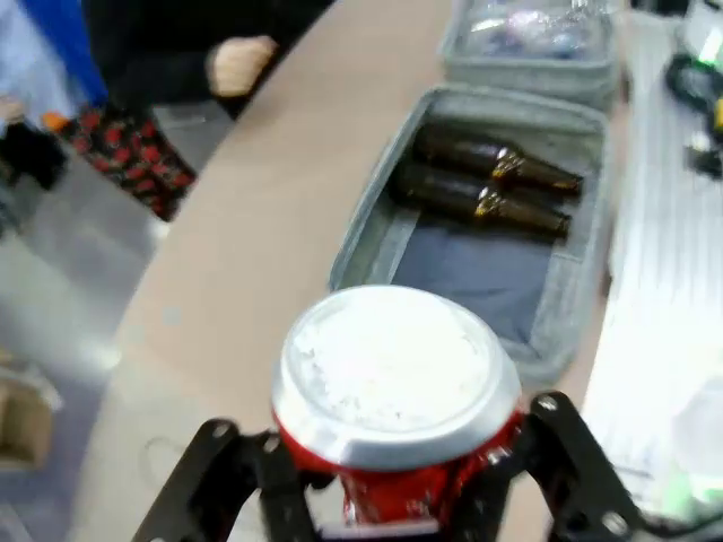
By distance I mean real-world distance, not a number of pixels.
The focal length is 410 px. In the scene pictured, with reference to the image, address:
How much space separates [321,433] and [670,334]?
549mm

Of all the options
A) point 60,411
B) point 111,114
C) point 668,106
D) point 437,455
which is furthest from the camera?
point 60,411

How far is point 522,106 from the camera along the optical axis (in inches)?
15.93

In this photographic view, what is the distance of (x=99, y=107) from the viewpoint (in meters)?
0.948

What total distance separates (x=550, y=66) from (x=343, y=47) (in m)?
0.397

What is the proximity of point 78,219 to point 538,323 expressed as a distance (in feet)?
8.484

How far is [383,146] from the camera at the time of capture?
0.522m

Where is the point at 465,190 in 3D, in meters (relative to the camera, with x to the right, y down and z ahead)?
(0.112, -0.094, 0.425)

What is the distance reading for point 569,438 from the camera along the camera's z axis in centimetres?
9.2

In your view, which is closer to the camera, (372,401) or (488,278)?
(372,401)

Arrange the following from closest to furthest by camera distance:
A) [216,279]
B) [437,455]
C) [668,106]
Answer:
[437,455]
[216,279]
[668,106]

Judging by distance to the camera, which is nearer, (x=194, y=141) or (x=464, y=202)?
(x=464, y=202)

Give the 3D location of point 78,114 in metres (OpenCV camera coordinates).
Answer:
(-0.816, -0.468, 0.913)

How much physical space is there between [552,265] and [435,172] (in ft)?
0.544

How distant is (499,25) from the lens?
0.531 m

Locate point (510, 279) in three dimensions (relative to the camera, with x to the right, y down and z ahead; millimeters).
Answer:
(151, 2, 399)

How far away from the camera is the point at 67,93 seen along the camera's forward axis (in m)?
0.838

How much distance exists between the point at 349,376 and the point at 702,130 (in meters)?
0.819

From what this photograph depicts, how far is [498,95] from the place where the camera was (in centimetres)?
41.2

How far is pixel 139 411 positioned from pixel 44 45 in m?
0.956

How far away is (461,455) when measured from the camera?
90mm

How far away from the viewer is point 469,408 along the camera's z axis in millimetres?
92

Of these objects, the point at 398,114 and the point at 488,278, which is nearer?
the point at 488,278
